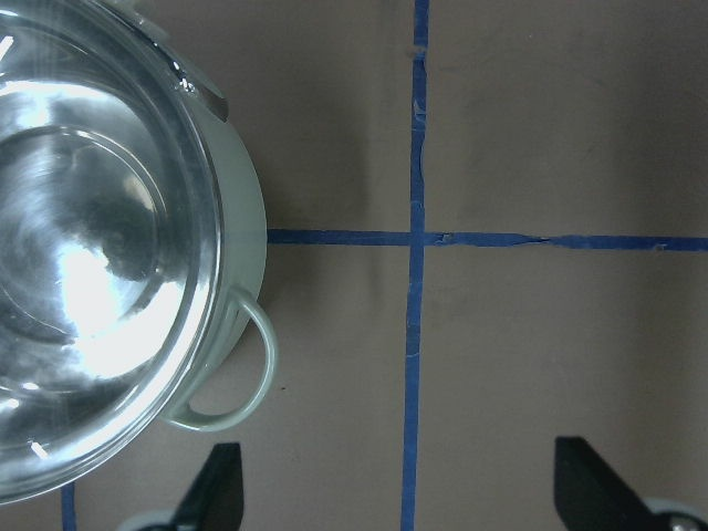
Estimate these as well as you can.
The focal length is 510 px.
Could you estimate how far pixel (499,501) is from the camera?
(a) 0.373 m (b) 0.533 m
a
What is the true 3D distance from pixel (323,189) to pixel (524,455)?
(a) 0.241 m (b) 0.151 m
a
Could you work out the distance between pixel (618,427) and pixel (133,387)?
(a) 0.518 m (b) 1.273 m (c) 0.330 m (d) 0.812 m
c
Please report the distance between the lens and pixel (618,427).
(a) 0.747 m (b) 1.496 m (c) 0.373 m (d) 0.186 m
c
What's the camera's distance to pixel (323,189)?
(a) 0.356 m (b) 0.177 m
a
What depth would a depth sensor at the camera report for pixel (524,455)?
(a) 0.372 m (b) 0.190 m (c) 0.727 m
a
